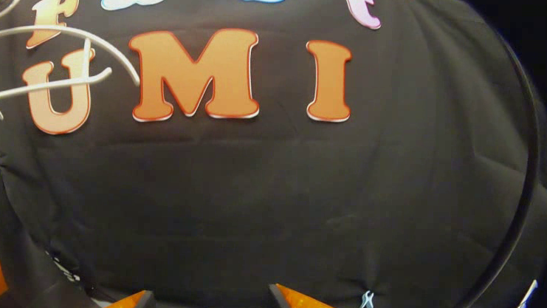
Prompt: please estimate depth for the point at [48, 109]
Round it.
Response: 46 cm

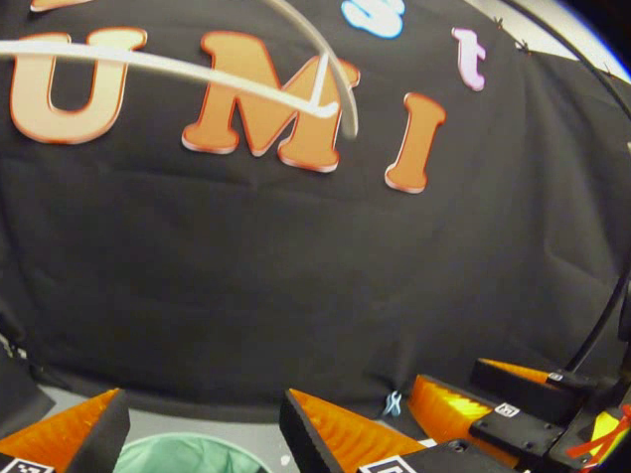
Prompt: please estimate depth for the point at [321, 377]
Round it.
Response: 30 cm

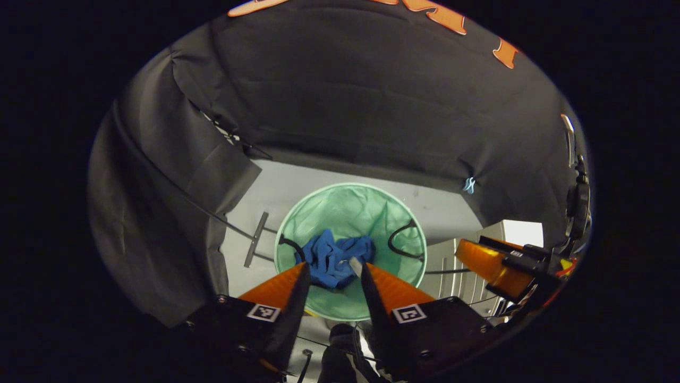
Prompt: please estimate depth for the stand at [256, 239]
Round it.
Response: 23 cm

